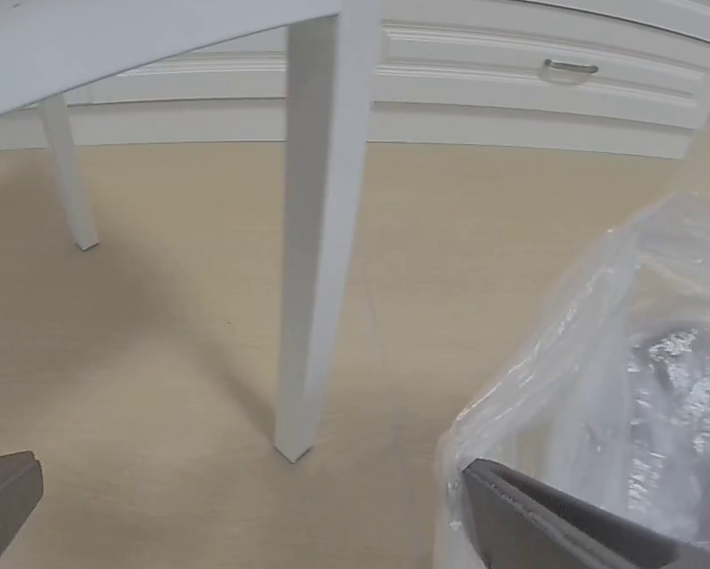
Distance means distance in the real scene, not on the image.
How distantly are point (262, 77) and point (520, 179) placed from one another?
1.486 ft

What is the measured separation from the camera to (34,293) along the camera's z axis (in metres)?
0.441

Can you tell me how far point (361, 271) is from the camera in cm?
55.4

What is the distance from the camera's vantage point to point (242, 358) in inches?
17.28

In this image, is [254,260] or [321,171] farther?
[254,260]

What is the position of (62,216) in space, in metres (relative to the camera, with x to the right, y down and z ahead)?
(-0.408, -0.093, 0.540)

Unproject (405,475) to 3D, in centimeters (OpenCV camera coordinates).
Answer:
(4.8, 16.4, 38.5)

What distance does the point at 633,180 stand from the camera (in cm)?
81.0

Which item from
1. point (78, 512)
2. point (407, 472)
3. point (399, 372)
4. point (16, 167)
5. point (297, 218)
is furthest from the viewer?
point (16, 167)

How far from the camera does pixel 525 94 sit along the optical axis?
29.05 inches

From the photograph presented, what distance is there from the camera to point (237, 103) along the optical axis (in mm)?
672

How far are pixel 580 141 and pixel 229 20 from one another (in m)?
0.899

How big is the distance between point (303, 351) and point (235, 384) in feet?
0.621

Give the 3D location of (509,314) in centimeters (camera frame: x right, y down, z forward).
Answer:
(18.1, 3.6, 53.4)

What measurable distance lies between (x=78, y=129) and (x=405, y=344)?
0.633 meters

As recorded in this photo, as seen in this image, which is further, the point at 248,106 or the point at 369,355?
the point at 248,106

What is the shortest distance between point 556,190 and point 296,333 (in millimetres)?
642

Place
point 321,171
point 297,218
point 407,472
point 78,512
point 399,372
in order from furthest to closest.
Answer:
point 399,372
point 407,472
point 78,512
point 297,218
point 321,171

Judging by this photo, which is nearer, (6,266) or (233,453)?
(233,453)

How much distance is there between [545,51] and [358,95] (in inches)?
26.95

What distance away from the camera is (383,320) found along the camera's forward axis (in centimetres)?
50.2

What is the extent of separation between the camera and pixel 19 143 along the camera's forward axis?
0.627m

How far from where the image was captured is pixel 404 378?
454mm
